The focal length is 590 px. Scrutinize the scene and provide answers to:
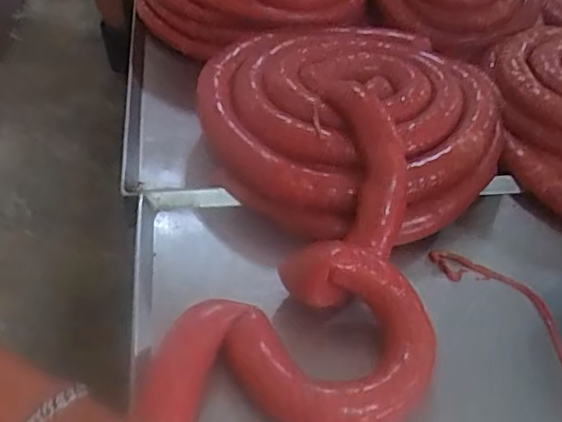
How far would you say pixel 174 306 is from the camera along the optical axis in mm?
573

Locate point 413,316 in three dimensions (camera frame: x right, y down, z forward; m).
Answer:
(0.109, 0.086, 0.483)

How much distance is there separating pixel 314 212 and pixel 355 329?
12.6 centimetres

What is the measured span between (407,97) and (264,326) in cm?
30.0

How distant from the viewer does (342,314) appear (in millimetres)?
517

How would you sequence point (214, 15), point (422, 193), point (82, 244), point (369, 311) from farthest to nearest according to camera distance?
point (82, 244), point (214, 15), point (422, 193), point (369, 311)

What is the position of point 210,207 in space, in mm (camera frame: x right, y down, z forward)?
(-73, -4, 612)

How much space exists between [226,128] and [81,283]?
120.8 cm

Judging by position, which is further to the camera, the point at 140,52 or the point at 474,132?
the point at 140,52

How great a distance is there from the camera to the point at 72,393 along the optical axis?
1.202 ft

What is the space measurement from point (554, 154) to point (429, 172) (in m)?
0.171

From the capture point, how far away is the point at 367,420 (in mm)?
439

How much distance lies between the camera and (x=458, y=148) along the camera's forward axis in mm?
585

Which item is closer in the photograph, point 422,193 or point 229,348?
point 229,348

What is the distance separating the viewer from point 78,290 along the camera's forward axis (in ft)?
5.516

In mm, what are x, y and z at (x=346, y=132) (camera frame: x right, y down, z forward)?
(66, -79, 590)

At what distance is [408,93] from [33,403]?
0.459 meters

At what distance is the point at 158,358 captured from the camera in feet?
1.560

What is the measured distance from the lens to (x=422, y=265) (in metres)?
0.578

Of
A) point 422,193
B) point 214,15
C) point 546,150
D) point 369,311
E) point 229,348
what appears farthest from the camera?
point 214,15

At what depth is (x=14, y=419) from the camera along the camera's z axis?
1.145 ft

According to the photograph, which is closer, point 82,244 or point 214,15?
point 214,15

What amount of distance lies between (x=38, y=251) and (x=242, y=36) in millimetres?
1164
